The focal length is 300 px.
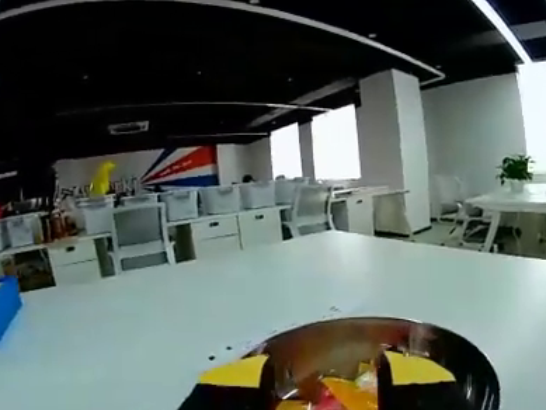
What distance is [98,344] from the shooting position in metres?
0.41

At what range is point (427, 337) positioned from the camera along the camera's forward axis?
0.22 m

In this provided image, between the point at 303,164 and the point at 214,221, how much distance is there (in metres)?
3.74

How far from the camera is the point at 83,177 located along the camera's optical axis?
5.92 metres

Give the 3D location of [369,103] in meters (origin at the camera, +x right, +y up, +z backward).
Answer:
(1.458, 1.603, -4.236)

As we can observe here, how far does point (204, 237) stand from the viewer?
225.8 cm

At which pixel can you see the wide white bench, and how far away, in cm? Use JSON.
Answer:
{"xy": [117, 351], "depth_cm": 38.7}

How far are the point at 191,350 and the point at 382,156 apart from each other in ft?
13.89

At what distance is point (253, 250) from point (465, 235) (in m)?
1.96

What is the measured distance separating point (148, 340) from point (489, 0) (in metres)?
3.24

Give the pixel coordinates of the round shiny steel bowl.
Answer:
(454,368)

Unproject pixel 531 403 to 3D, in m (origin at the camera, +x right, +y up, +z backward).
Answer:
(0.241, -0.197, -0.153)

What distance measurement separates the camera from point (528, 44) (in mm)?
2438

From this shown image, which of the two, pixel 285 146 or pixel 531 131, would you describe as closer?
pixel 531 131

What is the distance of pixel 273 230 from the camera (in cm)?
255.0

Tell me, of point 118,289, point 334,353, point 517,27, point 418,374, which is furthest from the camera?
point 517,27

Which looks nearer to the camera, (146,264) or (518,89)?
(146,264)

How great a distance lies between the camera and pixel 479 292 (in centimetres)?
43.0

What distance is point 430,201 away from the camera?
4346 millimetres
